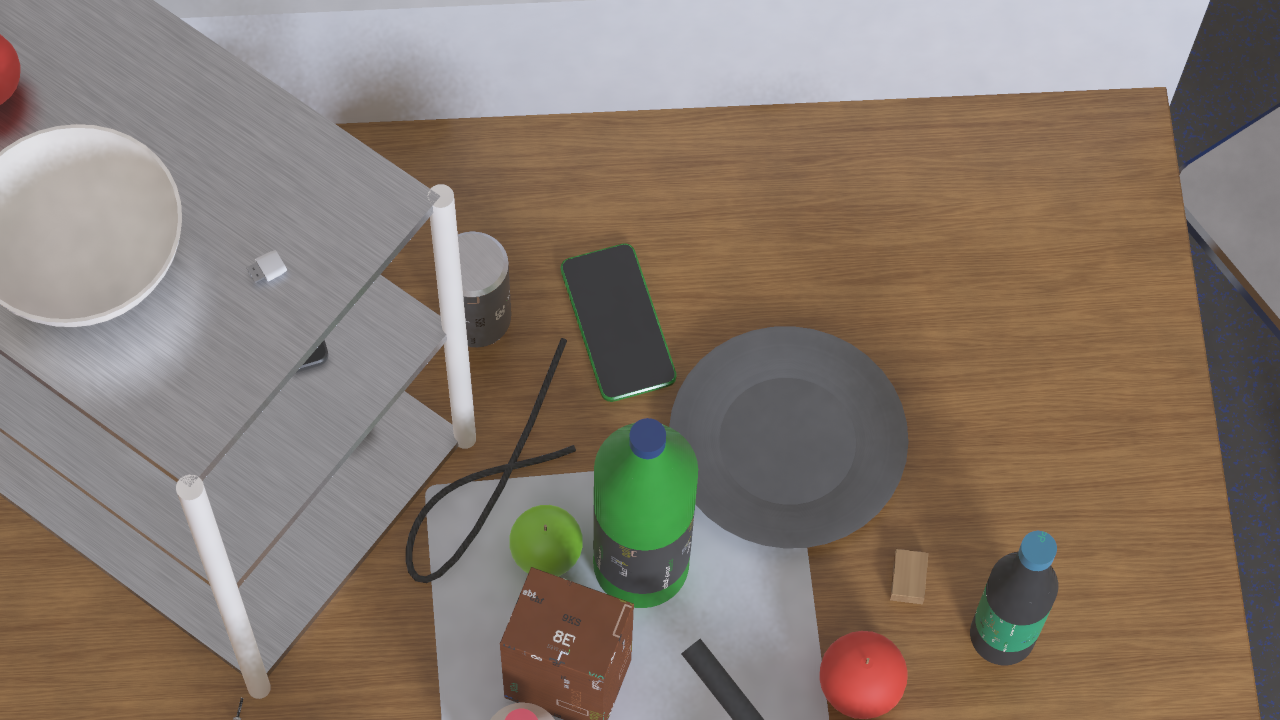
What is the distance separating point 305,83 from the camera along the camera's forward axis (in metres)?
2.773

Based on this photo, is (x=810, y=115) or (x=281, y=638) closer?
(x=281, y=638)

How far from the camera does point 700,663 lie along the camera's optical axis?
251.1cm

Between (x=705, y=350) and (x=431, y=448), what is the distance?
276 millimetres

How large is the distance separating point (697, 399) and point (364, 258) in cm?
56.6

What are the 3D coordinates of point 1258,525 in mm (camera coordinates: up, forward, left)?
(-206, 3640, -770)

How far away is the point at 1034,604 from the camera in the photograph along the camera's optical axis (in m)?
2.503

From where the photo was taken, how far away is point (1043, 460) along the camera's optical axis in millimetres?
2721

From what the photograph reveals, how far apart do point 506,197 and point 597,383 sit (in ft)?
0.706

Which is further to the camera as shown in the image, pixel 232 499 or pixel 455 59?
pixel 455 59

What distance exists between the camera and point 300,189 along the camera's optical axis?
226.0 cm

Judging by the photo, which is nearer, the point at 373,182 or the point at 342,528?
the point at 373,182

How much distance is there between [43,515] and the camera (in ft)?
8.758

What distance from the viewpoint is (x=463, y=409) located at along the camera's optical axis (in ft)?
8.628

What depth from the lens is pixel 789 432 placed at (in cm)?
272.3

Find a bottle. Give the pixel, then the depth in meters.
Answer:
(643, 512), 2.439 meters

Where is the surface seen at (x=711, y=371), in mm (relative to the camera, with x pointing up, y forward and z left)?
(-11, 2736, -67)

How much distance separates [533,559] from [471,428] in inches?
5.64
